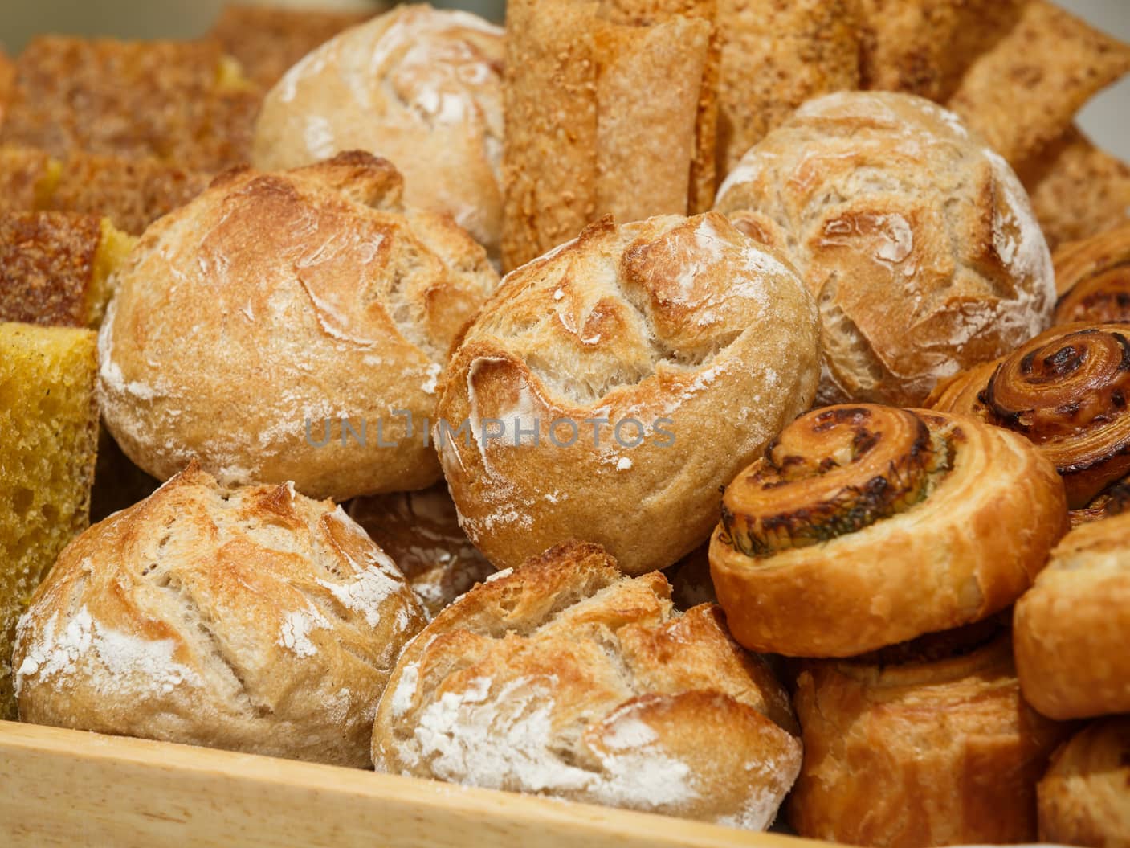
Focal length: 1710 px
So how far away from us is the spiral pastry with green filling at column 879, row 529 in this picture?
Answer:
14.4 in
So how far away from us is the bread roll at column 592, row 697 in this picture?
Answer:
15.1 in
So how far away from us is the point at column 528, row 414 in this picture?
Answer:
16.5 in
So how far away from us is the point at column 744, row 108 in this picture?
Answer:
21.0 in
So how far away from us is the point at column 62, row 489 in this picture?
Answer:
19.6 in
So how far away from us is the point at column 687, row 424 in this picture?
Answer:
16.1 in
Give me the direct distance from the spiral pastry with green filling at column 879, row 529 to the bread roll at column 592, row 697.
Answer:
2.9 in
